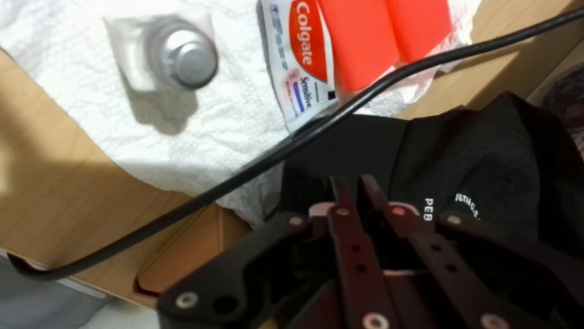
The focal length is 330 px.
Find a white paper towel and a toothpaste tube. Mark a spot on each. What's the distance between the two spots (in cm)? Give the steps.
White paper towel: pixel (181, 140), depth ≈ 17.8 cm
Toothpaste tube: pixel (297, 37), depth ≈ 17.3 cm
Offset in the image plane ≈ 8.1 cm
Depth offset = 17.8 - 17.3 = 0.5 cm
Straight-line distance = √(offset in the image plane² + depth offset²) = √(8.1² + 0.5²) = 8.1 cm
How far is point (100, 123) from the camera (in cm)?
15.4
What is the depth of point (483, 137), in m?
0.214
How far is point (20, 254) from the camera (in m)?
0.164
